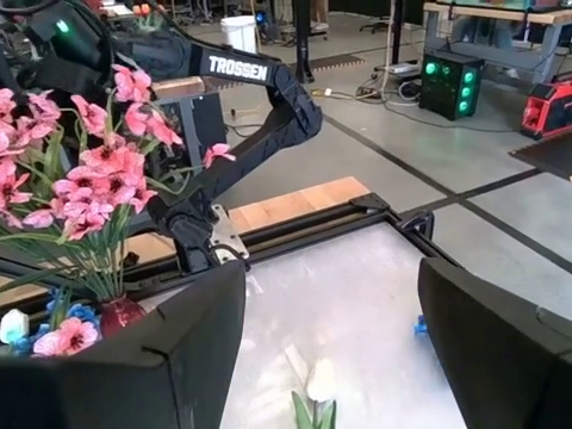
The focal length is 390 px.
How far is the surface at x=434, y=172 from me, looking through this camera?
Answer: Roughly 264cm
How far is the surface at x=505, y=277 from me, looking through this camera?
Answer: Roughly 178cm
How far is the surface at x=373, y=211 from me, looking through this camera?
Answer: Roughly 77cm
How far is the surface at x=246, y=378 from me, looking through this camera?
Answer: Roughly 50cm
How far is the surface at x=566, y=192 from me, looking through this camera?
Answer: Roughly 230cm
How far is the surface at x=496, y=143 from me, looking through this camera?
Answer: Roughly 293cm
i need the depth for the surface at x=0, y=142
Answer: Roughly 28cm
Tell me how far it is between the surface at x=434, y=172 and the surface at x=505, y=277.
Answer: Roughly 104cm
